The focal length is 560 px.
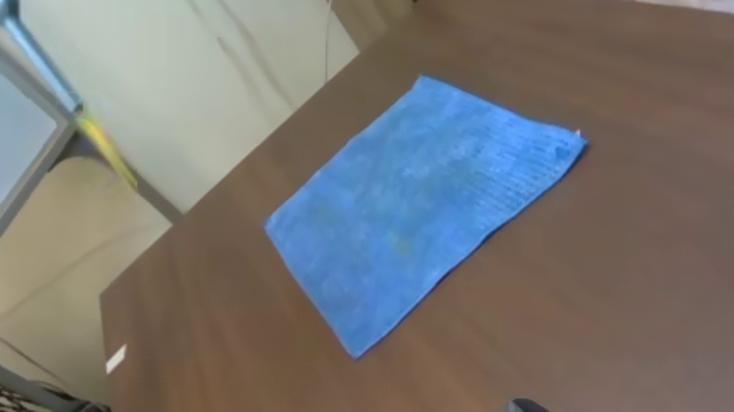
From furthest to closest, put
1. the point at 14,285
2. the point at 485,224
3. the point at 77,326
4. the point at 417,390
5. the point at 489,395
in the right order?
the point at 77,326 > the point at 14,285 > the point at 485,224 > the point at 417,390 > the point at 489,395

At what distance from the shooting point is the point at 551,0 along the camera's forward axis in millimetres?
752

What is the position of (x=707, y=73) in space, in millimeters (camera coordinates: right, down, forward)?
(306, -119, 551)

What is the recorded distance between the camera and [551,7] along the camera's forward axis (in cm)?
74.4

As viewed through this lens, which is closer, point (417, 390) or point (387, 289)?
point (417, 390)

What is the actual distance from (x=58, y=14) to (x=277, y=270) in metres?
1.085

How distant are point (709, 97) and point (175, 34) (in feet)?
4.397

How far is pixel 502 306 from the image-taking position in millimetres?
496

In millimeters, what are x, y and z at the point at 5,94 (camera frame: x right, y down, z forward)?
(-873, -274, 1257)

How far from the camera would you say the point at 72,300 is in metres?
1.576

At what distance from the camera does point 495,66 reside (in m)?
0.724

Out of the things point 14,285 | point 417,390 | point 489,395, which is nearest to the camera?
point 489,395

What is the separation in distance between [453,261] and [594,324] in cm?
14.5

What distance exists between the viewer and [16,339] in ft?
4.951

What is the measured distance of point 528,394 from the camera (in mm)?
435

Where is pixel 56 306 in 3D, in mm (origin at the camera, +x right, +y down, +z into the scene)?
(-933, 300, 1554)

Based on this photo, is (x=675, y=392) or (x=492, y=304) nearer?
(x=675, y=392)

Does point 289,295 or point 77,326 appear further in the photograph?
point 77,326

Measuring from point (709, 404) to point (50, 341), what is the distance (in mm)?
1711

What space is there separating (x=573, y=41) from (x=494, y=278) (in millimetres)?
322

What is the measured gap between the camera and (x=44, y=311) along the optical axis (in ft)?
5.045

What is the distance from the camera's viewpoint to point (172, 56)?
1528 millimetres

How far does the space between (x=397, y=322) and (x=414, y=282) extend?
4.6 centimetres
